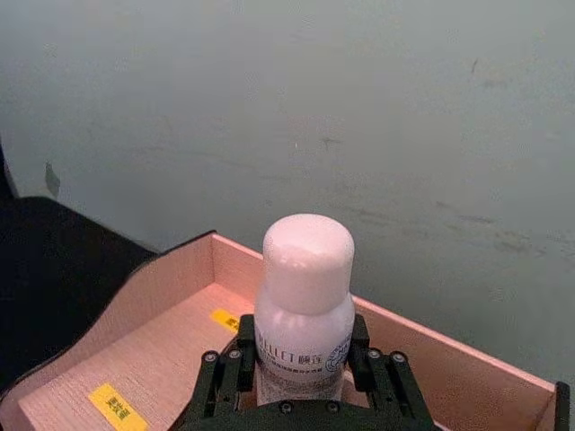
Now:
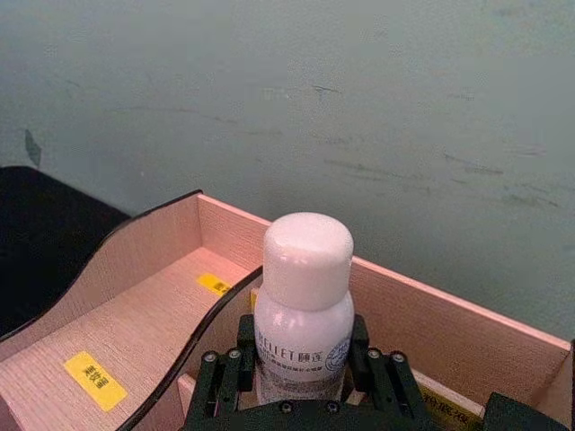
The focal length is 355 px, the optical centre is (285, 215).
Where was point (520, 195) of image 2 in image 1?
[510, 242]
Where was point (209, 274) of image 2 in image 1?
[222, 309]
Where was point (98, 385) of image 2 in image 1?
[120, 416]
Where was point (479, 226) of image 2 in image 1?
[473, 269]
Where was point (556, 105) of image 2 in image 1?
[537, 164]
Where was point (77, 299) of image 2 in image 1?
[101, 333]
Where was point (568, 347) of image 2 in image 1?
[552, 389]
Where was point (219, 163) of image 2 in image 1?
[231, 202]
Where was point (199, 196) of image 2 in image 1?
[213, 236]
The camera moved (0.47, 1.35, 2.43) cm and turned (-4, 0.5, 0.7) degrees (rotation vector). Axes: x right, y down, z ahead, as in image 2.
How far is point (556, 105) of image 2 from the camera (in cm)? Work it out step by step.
Same point in image 1: (537, 164)
Lens distortion: small
With the camera's turn undone = (537, 164) rotated by (4, -0.5, -0.7) degrees = (535, 136)
Disparity in y = 136 - 105 = 31 px
Pixels from centre = 136 - 215 = -79 px
Depth = (focal length * move down - pixels from centre * move ahead) / disparity = (355 * 1.35 - (-79) * 2.43) / 31 = (479.25 - (-191.97)) / 31 = 671.22 / 31 = 21.7 cm
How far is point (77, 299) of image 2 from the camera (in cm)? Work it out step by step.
Same point in image 1: (101, 333)
Lens distortion: small
With the camera's turn undone = (101, 333) rotated by (4, -0.5, -0.7) degrees = (102, 309)
Disparity in x = 102 - 77 = 25 px
Pixels from centre = 102 - 285 = -183 px
Depth = (focal length * move right - pixels from centre * move ahead) / disparity = (355 * 0.47 - (-183) * 2.43) / 25 = (166.85 - (-444.69)) / 25 = 611.54 / 25 = 24.5 cm
